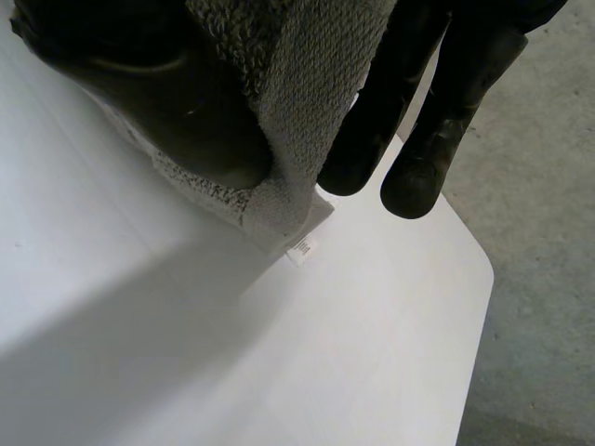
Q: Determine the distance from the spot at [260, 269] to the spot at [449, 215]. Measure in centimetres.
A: 45.7 cm
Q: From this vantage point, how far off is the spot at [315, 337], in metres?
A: 0.330 m
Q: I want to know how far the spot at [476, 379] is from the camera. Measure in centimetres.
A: 80.4 cm
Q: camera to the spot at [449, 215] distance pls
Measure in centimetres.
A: 65.8 cm
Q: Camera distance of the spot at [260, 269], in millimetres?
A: 325 mm
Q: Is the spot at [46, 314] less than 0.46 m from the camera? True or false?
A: true
